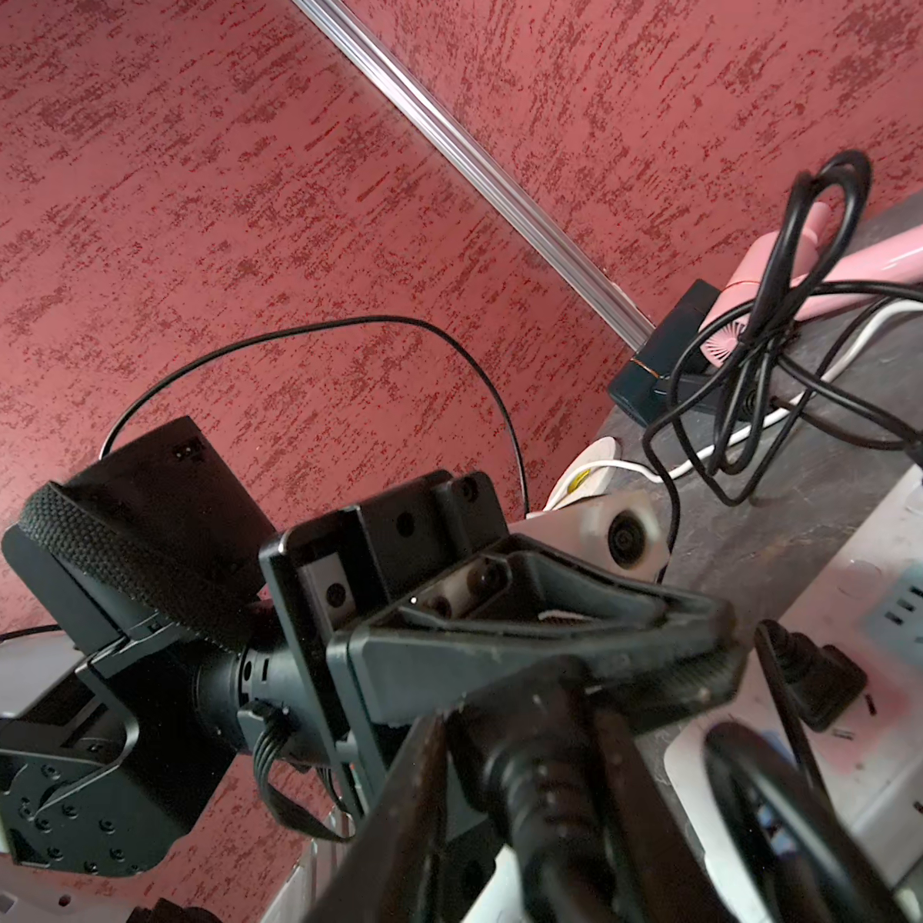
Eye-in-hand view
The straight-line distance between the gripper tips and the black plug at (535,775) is 2.1 cm.
